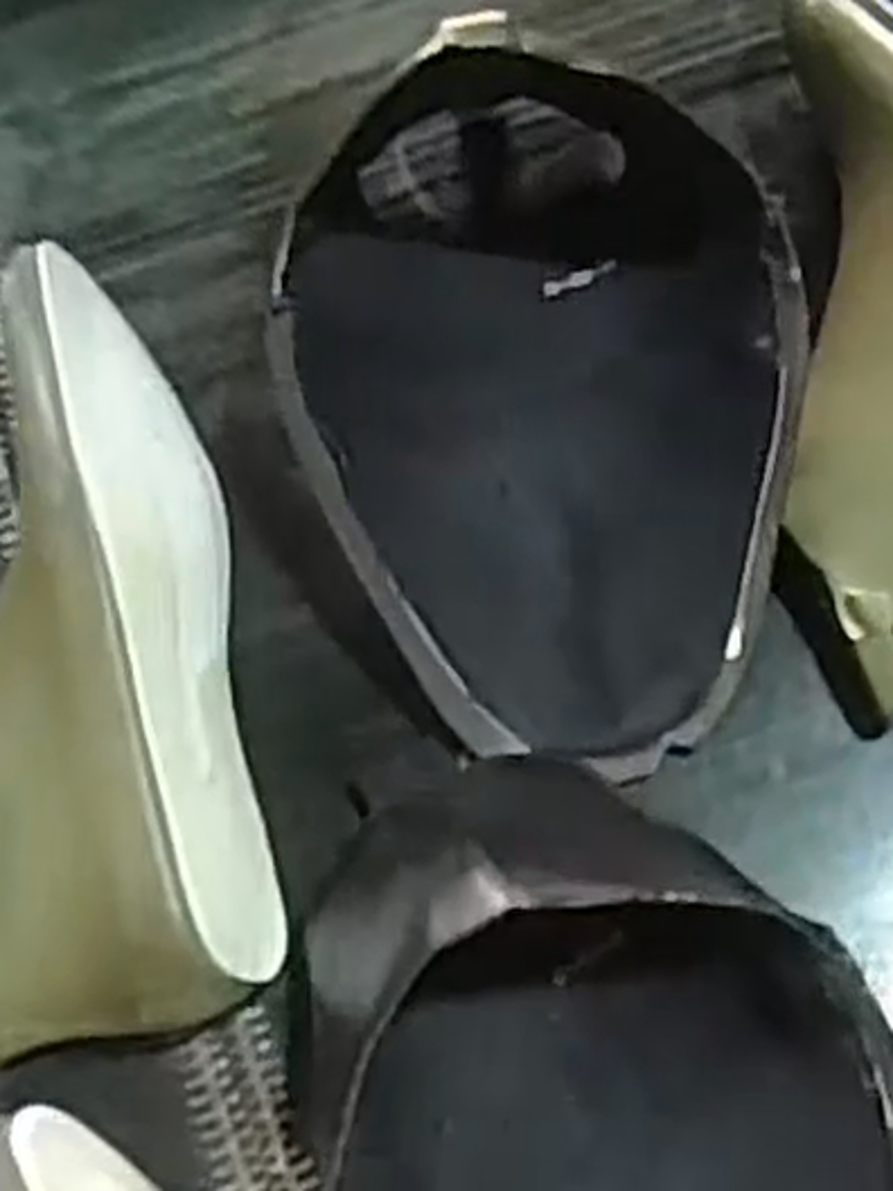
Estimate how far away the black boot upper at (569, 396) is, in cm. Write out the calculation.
Edges: (497, 9), (497, 755)
Physical size ≈ 28.2 cm
Size in the image = 755 − 9 = 746 px
Focal length ≈ 1590 px
Distance = focal length × physical size ÷ size in the image = 1590 × 28.2 ÷ 746 = 60.1 cm
